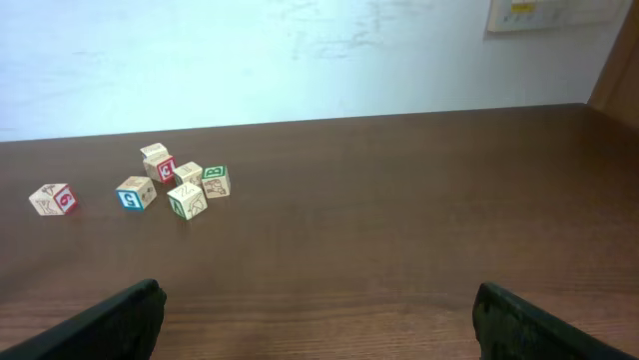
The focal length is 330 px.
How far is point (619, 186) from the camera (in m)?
0.407
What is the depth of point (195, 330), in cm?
26.9
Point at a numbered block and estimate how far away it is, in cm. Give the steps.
Position in the image: (187, 199)
Endpoints: (179, 186), (196, 215)
Apparent size = sqrt((196 - 179)**2 + (215 - 186)**2) = 34 px
Real size ~ 4.0 cm
Depth = focal length * real size / apparent size = 330 * 4.0 / 34 = 38.8 cm
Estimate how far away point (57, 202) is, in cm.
40.1
